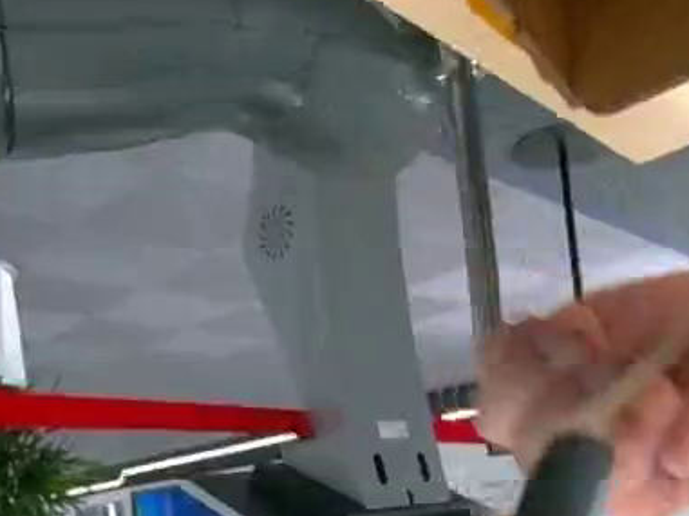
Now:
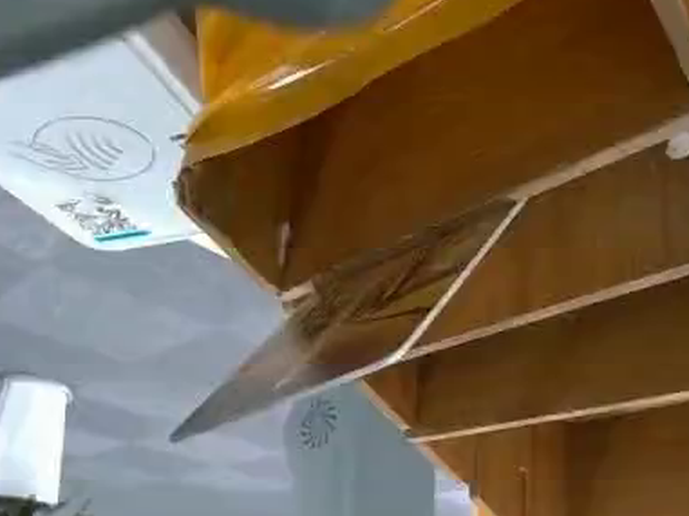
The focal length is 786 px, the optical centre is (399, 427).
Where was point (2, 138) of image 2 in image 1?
out of view
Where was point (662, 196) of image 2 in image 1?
out of view
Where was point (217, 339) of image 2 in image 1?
[157, 185]
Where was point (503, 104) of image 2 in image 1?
out of view
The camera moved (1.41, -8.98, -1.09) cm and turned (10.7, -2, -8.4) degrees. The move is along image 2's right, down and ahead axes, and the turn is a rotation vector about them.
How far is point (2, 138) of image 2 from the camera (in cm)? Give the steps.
In image 1: out of view, so can't triangulate
Depth: about 19.9 cm
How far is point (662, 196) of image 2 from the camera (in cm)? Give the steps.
In image 1: out of view, so can't triangulate
Depth: about 13.3 cm
